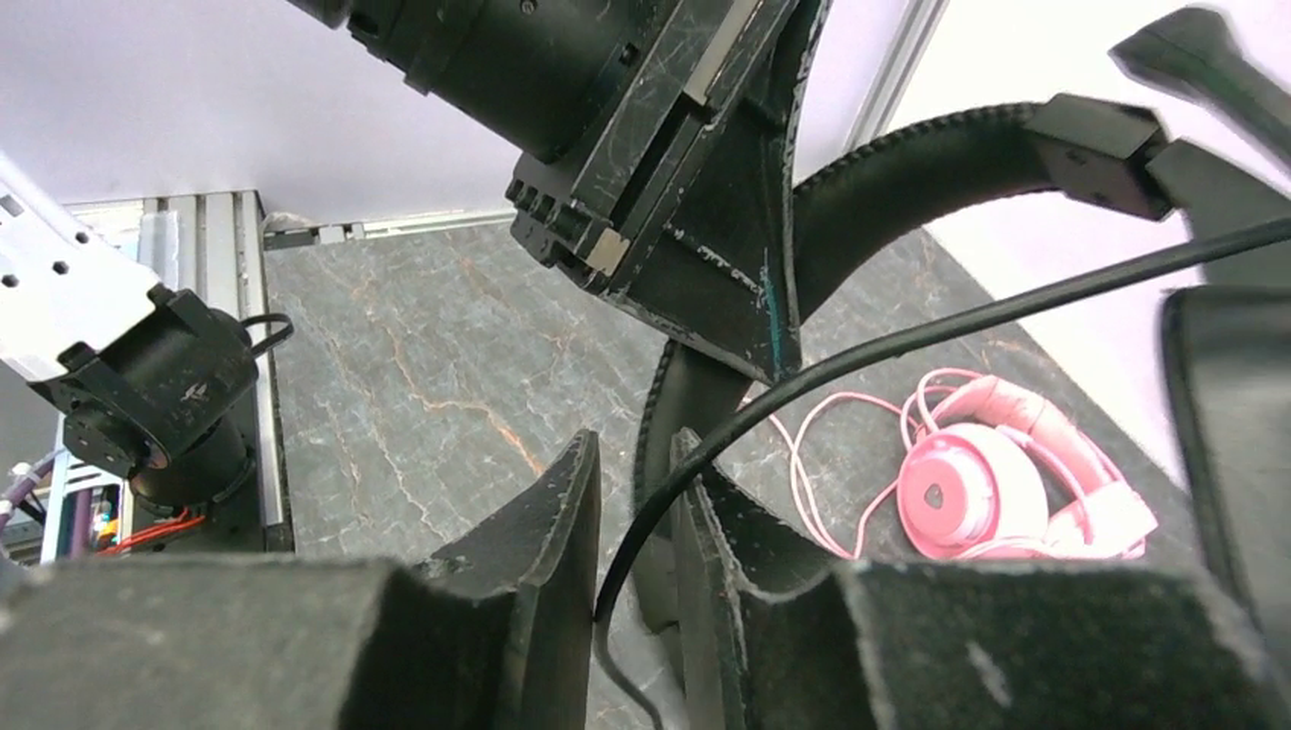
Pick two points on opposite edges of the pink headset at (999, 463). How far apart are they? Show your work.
True span ≈ 25.3 cm
Edges: (792, 463), (1112, 463)
Span in the image = 1112 − 792 = 320 px
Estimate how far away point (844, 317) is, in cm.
65.3
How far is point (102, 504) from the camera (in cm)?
41.3
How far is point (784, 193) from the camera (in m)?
0.178
